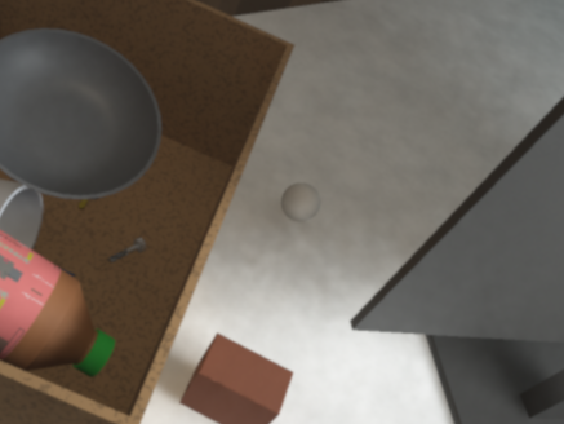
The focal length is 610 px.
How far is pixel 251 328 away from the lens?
1.875ft

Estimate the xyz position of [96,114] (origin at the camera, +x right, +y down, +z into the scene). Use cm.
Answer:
(-15.6, -8.2, 49.9)

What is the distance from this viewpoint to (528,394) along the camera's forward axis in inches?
24.49

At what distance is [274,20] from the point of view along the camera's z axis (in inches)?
36.56

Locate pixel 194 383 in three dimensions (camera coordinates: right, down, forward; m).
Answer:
(-0.069, 0.135, 0.466)

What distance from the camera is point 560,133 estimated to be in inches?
12.67

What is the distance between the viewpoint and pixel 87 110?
49.6 cm

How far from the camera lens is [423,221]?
30.01 inches

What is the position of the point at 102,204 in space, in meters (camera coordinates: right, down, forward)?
(-0.180, -0.007, 0.593)

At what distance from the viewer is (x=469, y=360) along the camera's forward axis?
636 millimetres

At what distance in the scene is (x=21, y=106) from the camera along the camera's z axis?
467mm

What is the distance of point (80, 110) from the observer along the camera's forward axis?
0.493 metres
